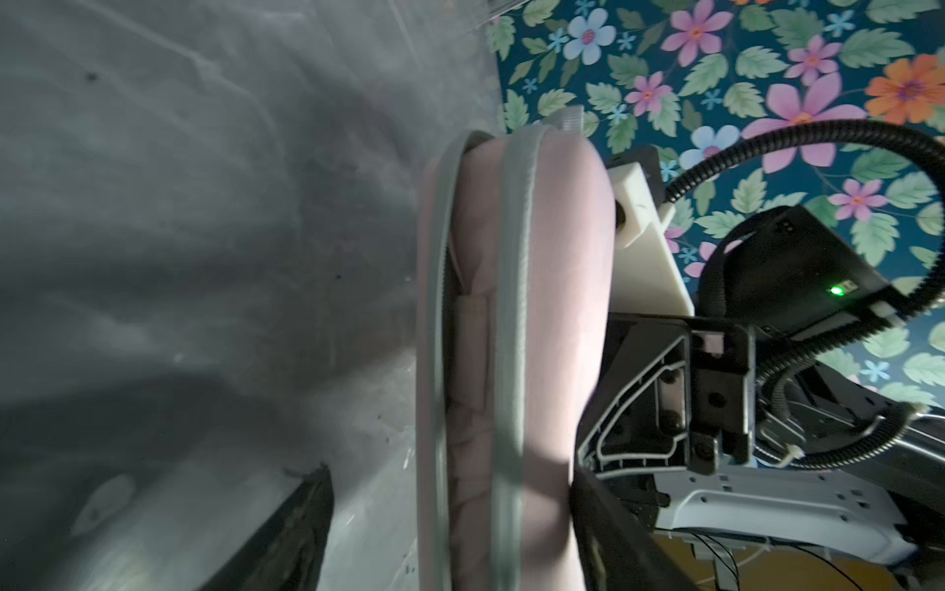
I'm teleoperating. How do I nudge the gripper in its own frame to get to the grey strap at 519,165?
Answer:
1.6 centimetres to the right, 7.9 centimetres up, 2.5 centimetres forward.
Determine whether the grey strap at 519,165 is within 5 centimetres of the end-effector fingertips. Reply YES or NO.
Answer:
NO.
